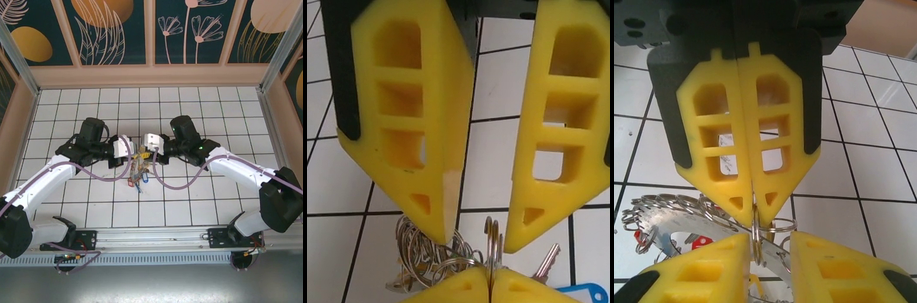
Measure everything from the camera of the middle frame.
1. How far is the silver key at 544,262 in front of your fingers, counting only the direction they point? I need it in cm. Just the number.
13.8
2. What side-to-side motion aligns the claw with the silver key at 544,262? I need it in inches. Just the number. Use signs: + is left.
-1.7
